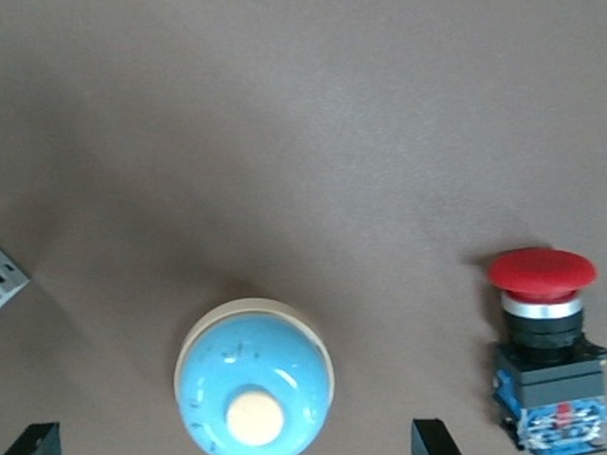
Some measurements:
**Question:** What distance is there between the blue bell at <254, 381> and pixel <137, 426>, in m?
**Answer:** 0.071 m

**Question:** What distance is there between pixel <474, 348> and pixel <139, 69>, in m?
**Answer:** 0.178 m

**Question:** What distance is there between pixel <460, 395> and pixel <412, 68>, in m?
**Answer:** 0.139 m

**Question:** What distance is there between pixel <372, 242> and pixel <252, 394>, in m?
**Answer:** 0.078 m

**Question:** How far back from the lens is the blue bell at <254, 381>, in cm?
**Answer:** 21.3 cm

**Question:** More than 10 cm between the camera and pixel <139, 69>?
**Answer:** Yes

